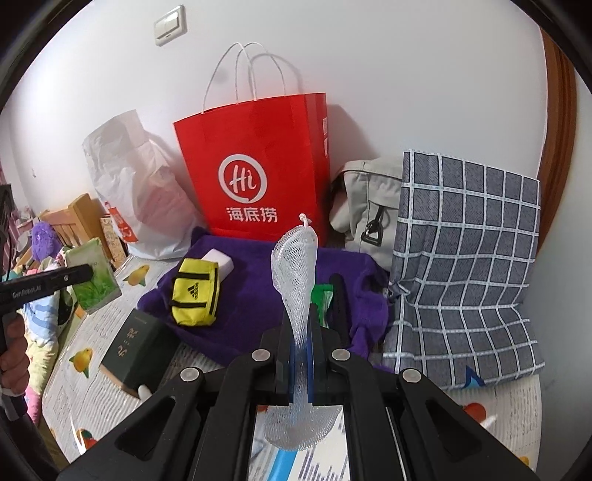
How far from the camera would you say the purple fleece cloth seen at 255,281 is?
Approximately 37.8 cm
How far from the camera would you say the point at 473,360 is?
Approximately 20.5 cm
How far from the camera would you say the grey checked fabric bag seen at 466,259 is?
Approximately 25.3 cm
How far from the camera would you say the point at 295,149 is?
Approximately 28.8 cm
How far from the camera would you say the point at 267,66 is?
Approximately 30.6 cm
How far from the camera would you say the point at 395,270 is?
Approximately 27.7 cm
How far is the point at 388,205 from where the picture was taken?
Approximately 30.2 cm
